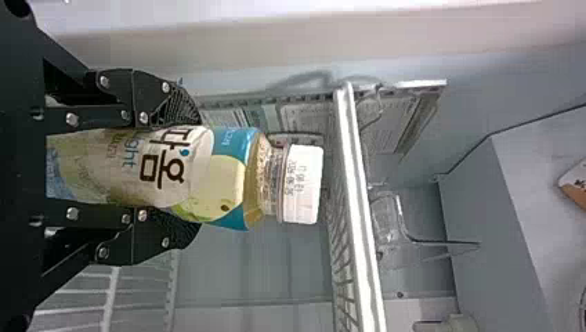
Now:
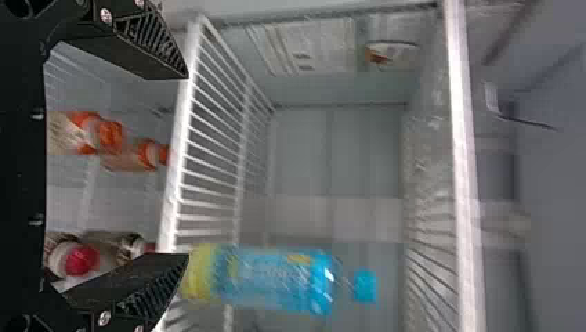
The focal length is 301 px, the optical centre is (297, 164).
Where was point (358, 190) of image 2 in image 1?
[282, 294]
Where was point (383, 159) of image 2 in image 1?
[309, 253]
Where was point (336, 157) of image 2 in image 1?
[255, 253]
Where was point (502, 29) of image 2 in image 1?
[409, 119]
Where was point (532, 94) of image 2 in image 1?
[451, 179]
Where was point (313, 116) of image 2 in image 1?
hidden
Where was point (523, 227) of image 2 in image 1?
[467, 330]
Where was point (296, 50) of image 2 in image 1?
hidden
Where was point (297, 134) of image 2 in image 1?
[208, 229]
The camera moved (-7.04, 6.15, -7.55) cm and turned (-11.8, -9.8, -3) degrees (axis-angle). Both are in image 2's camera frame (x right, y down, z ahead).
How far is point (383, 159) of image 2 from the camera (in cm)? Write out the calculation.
Match in image 1: (309, 253)
Lens distortion: small
With the camera's turn undone = (309, 253) rotated by (11.8, 9.8, 3) degrees = (357, 191)
Shift in y = 191 − 159 = 32 px
Pixels from centre = 191 − 164 = 27 px
Depth = (focal length × move down − pixels from centre × move ahead) ÷ shift = (301 × 6.15 − 27 × (-7.55)) ÷ 32 = (1851.15 − (-203.85)) ÷ 32 = 2055 ÷ 32 = 64.2 cm
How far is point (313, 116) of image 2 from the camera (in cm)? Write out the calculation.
Match in image 1: hidden, so can't triangulate
Depth by eye ≈ 67.1 cm
